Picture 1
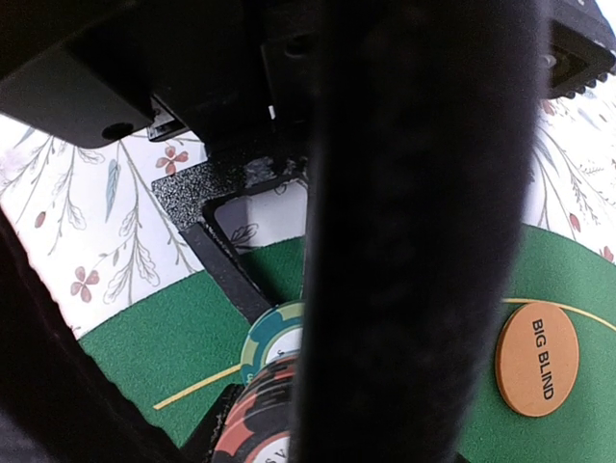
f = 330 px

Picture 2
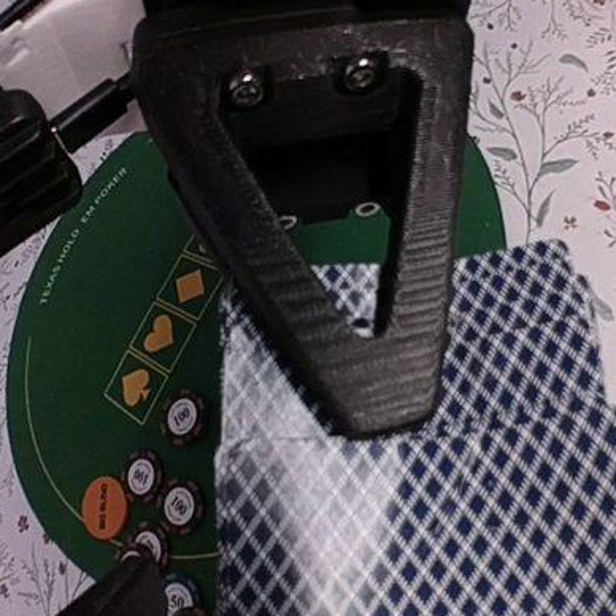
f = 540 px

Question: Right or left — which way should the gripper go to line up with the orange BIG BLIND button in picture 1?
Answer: Right.

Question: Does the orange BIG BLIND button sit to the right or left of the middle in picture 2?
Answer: Left.

